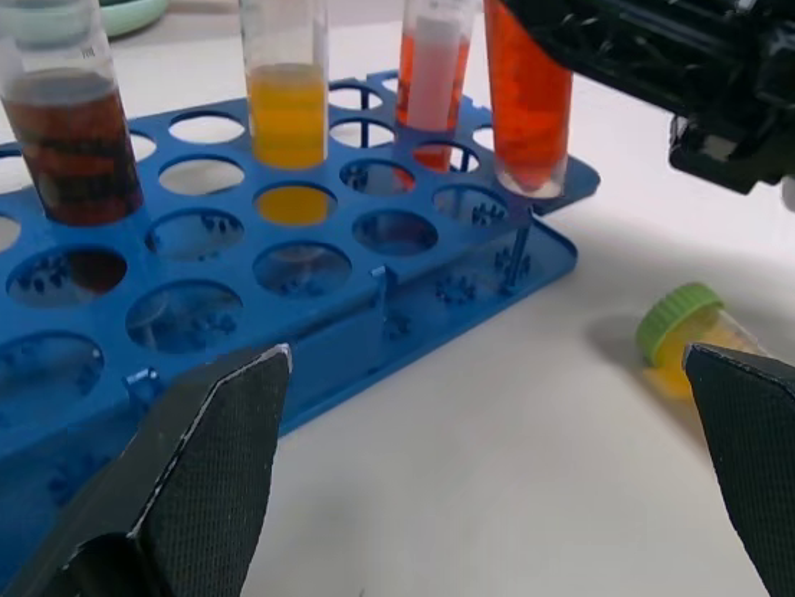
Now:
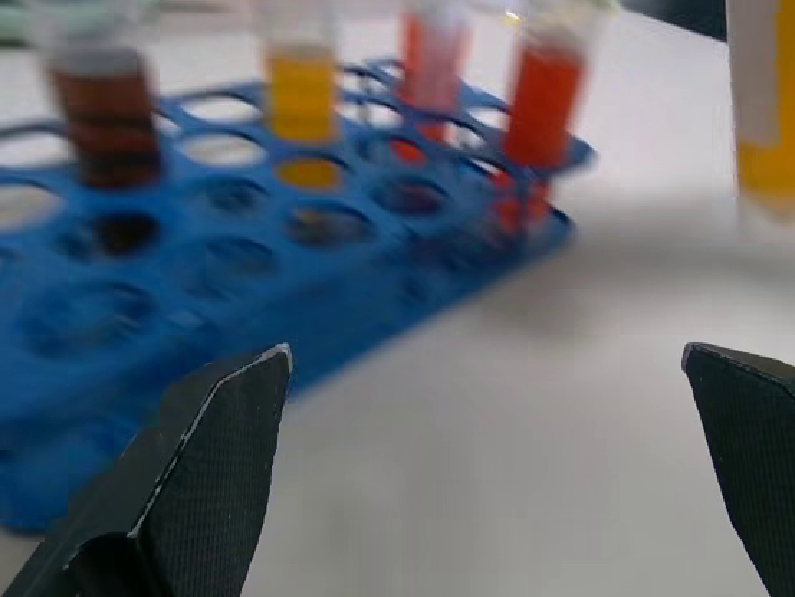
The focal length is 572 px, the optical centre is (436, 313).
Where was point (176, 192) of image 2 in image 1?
[146, 225]
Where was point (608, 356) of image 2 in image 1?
[605, 403]
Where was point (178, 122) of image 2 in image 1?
[160, 144]
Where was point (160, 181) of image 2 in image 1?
[131, 213]
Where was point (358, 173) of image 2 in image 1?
[343, 204]
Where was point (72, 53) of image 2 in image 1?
[29, 83]
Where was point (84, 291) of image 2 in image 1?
[35, 340]
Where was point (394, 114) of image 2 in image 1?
[390, 135]
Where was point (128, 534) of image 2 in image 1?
on the gripper
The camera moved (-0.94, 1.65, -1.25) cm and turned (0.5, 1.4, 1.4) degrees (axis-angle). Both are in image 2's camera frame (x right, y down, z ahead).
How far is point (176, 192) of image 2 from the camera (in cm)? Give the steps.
Same point in image 1: (146, 225)
Lens distortion: small
With the camera's turn undone = (146, 225) rotated by (-0.5, -1.4, -1.4) degrees = (127, 236)
Parallax in x = 127 − 176 = -49 px
Pixels from centre = 127 − 436 = -309 px
Depth = (focal length × move right − pixels from centre × move ahead) ÷ parallax = (572 × (-0.94) − (-309) × (-1.25)) ÷ (-49) = (-537.68 − 386.25) ÷ (-49) = -923.93 ÷ (-49) = 18.9 cm
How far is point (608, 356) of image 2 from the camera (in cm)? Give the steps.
Same point in image 1: (605, 403)
Lens distortion: small
With the camera's turn undone = (605, 403) rotated by (-0.5, -1.4, -1.4) degrees = (592, 404)
Parallax in y = 404 − 356 = 48 px
Pixels from centre = 404 − 313 = 91 px
Depth = (focal length × move down − pixels from centre × move ahead) ÷ parallax = (572 × 1.65 − 91 × (-1.25)) ÷ 48 = (943.8 − (-113.75)) ÷ 48 = 1057.55 ÷ 48 = 22.0 cm
